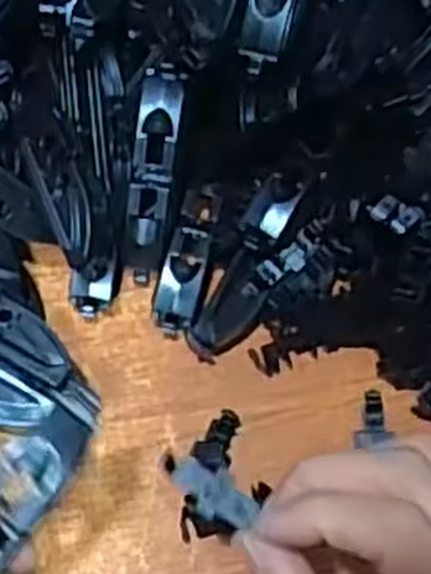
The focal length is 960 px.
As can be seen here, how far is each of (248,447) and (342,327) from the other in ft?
0.193

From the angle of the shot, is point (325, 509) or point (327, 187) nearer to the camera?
point (325, 509)

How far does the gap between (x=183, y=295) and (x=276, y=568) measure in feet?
0.392

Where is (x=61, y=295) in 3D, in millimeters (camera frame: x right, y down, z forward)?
(-59, 3, 367)

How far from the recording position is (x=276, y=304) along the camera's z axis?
36.1cm

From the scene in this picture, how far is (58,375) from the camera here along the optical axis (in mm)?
322

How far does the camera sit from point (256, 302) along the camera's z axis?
0.359 metres

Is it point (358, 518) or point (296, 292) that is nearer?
point (358, 518)

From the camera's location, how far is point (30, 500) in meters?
0.261

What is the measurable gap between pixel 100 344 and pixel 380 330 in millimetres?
104

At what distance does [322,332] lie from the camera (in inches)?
14.46

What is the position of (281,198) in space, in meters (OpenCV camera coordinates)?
(0.024, -0.033, 0.355)

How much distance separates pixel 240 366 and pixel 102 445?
0.197ft

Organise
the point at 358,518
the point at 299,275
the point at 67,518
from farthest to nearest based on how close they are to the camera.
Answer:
the point at 299,275
the point at 67,518
the point at 358,518

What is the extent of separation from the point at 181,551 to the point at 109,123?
0.511ft

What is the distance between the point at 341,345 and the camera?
0.371m

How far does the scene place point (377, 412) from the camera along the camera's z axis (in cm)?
35.8

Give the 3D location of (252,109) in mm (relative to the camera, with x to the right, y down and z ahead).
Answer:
(13, -65, 352)

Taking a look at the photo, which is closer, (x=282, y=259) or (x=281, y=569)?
(x=281, y=569)

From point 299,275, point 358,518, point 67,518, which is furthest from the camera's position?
point 299,275

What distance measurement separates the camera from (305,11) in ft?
1.160

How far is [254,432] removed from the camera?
1.156 feet

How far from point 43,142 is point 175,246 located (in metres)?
0.064
